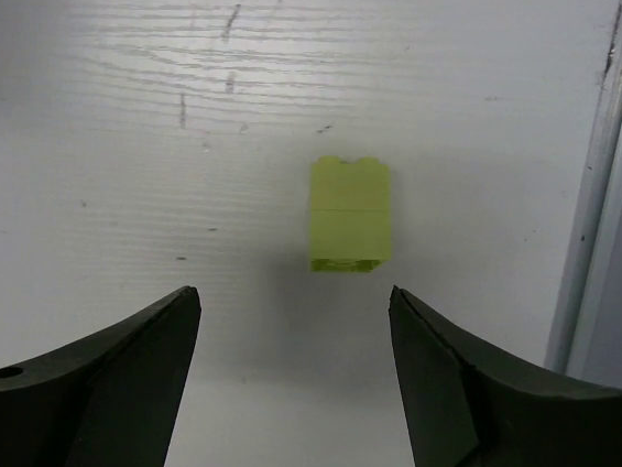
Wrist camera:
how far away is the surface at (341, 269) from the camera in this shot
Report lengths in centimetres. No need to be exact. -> roughly 21 cm
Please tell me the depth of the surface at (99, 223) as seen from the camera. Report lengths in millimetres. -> roughly 206 mm
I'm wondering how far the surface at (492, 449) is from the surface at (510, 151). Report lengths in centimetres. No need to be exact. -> roughly 17 cm
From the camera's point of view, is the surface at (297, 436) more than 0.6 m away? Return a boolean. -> false
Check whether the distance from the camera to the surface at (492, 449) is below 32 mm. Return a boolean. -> false
